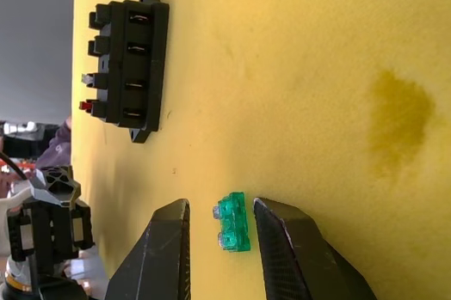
<question>What size is the green fuse located at (233, 223) along its longest edge? In meters, please.</question>
<answer>About 0.018 m.</answer>
<question>Depth estimate for the green fuse located at (233, 223), please. In meters, please.</question>
<answer>About 0.108 m.</answer>
